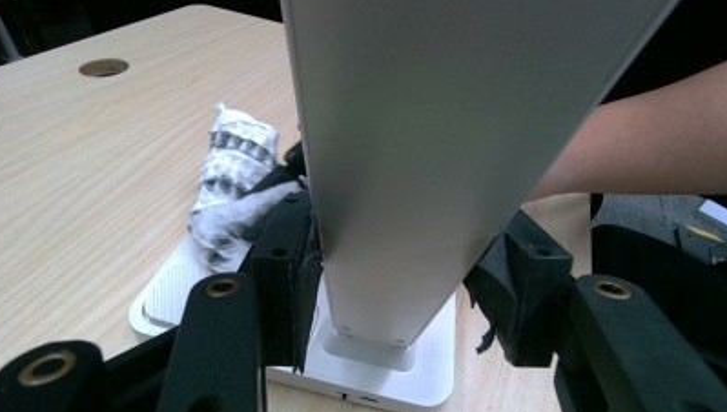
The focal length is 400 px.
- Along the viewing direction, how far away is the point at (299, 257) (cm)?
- Maybe 8.2 cm.
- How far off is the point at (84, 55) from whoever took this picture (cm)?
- Roughly 45.5 cm from the viewpoint.
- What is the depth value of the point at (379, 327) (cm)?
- Its depth is about 16.8 cm.
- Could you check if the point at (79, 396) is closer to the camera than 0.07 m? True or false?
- True
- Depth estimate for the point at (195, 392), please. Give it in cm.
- It's about 5.0 cm away.
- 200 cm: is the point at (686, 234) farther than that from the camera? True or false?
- False
